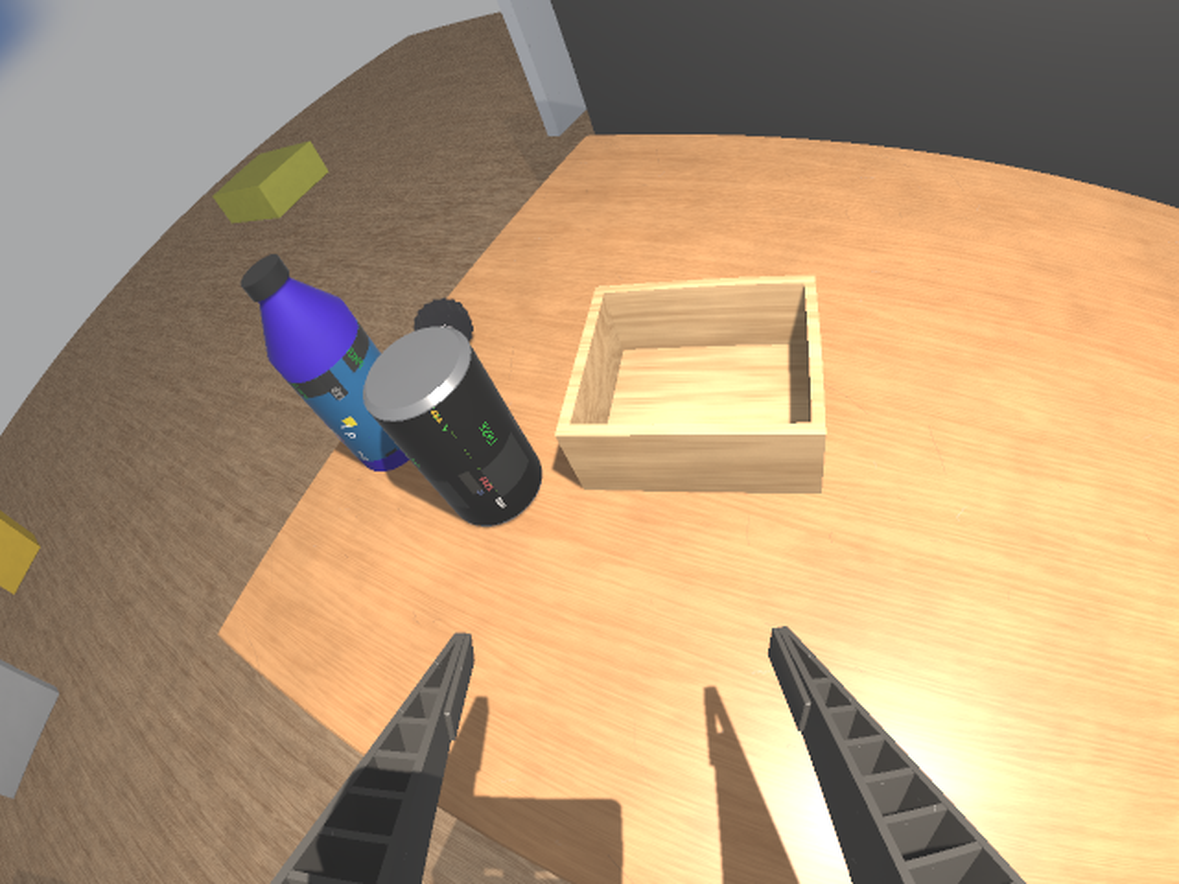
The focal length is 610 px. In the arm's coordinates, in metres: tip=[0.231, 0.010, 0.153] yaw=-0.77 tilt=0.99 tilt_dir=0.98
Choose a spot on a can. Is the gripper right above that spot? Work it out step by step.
Can: at (454, 426)
Where the gripper would land if lowered vertically: (685, 723)
Error right in the picture ≈ -0.093 m
Error up in the picture ≈ 0.138 m
Picture right, in the arm's axes = (cos(yaw), sin(yaw)) = (cos(-0.77), sin(-0.77)) = (0.718, -0.696)
Picture up, in the arm's axes = (-sin(yaw), cos(yaw)) = (0.696, 0.718)
Move = error right × picture right + error up × picture up = -0.093 × (0.718, -0.696) + 0.138 × (0.696, 0.718) = (0.029, 0.164) m
Target = tip + move = (0.231, 0.010) + (0.029, 0.164) = (0.260, 0.174) m
Distance to move = √(0.029² + 0.164²) = 0.167 m
Lined up (within 0.02 m)? 0.167 ≥ 0.02, so no
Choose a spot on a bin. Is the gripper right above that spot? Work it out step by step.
Bin: at (699, 378)
Where the gripper would land if lowered vertically: (685, 723)
Error right in the picture ≈ 0.031 m
Error up in the picture ≈ 0.224 m
Picture right, in the arm's axes = (cos(yaw), sin(yaw)) = (cos(-0.77), sin(-0.77)) = (0.718, -0.696)
Picture up, in the arm's axes = (-sin(yaw), cos(yaw)) = (0.696, 0.718)
Move = error right × picture right + error up × picture up = 0.031 × (0.718, -0.696) + 0.224 × (0.696, 0.718) = (0.178, 0.139) m
Target = tip + move = (0.231, 0.010) + (0.178, 0.139) = (0.409, 0.149) m
Distance to move = √(0.178² + 0.139²) = 0.226 m
Lined up (within 0.02 m)? 0.226 ≥ 0.02, so no
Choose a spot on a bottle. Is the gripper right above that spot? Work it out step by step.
Bottle: at (321, 358)
Where the gripper would land if lowered vertically: (685, 723)
Error right in the picture ≈ -0.189 m
Error up in the picture ≈ 0.201 m
Picture right, in the arm's axes = (cos(yaw), sin(yaw)) = (cos(-0.77), sin(-0.77)) = (0.718, -0.696)
Picture up, in the arm's axes = (-sin(yaw), cos(yaw)) = (0.696, 0.718)
Move = error right × picture right + error up × picture up = -0.189 × (0.718, -0.696) + 0.201 × (0.696, 0.718) = (0.004, 0.276) m
Target = tip + move = (0.231, 0.010) + (0.004, 0.276) = (0.235, 0.286) m
Distance to move = √(0.004² + 0.276²) = 0.276 m
Lined up (within 0.02 m)? 0.276 ≥ 0.02, so no
